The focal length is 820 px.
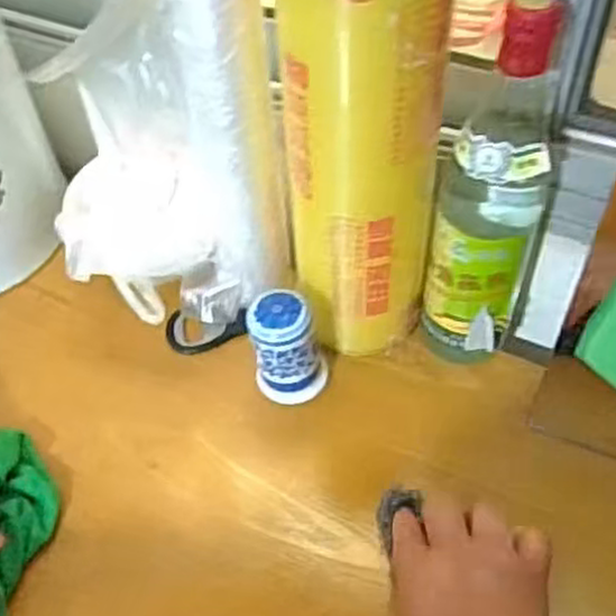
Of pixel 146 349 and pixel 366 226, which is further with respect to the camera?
pixel 146 349

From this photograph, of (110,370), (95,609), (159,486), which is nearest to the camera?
(95,609)

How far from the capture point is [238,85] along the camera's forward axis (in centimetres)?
50.0

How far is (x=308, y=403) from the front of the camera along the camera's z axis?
23.82 inches

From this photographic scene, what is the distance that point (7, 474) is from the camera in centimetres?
54.4

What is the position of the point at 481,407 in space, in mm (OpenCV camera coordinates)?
(123, 72, 587)

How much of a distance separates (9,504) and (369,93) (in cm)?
34.7

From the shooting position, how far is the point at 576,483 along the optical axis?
542 mm

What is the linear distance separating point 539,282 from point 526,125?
159mm

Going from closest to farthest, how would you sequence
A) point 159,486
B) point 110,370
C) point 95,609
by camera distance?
point 95,609 → point 159,486 → point 110,370

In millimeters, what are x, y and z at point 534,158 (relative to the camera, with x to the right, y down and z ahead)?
(128, -83, 487)

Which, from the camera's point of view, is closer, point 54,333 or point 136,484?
point 136,484

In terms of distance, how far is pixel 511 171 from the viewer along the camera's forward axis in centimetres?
49.0

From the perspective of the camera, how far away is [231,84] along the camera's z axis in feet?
1.628

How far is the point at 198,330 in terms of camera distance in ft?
2.131

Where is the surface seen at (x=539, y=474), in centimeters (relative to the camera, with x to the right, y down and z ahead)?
(15.5, 11.2, 55.2)

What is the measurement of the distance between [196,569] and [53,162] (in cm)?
36.7

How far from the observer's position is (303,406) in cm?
60.4

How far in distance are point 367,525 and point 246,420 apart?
4.64 inches

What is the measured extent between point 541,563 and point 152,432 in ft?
0.932

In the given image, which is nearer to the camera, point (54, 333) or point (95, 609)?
point (95, 609)

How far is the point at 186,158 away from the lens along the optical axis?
1.950 ft

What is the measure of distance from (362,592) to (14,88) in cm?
45.1
